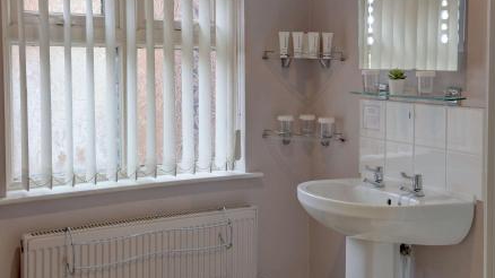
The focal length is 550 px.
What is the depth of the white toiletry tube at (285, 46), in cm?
269.5
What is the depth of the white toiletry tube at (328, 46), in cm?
268.6
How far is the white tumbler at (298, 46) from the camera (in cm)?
269.1
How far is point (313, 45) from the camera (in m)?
2.682
